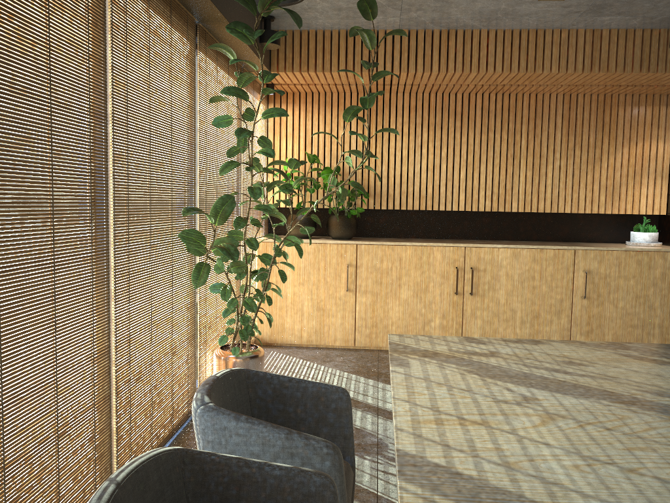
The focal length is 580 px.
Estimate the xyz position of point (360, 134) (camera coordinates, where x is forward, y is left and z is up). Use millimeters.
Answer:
(4423, -192, 890)

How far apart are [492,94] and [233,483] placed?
20.5ft

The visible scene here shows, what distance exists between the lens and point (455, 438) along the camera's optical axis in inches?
76.8

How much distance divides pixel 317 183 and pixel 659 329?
4.26 metres

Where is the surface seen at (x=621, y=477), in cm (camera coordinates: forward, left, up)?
(169, -84, -66)

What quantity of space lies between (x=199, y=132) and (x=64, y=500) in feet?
9.24

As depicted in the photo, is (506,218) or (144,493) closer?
(144,493)

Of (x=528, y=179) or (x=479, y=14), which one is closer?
(x=479, y=14)

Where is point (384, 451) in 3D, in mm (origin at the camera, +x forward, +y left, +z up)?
(4020, -342, -1385)

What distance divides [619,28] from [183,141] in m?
4.48

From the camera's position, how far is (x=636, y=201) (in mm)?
7014

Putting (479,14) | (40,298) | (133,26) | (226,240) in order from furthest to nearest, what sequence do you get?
(479,14)
(226,240)
(133,26)
(40,298)

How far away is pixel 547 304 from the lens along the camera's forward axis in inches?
260

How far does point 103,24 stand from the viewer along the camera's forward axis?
295 centimetres

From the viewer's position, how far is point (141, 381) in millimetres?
3573

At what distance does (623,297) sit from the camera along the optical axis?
21.4 feet

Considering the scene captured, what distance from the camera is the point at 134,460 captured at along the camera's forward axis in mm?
1725

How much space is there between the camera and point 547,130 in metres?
7.03

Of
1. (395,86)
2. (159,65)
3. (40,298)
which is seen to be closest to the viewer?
(40,298)

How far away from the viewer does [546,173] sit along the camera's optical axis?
709 centimetres

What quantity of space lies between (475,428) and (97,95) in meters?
2.37

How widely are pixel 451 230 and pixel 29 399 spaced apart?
18.9ft
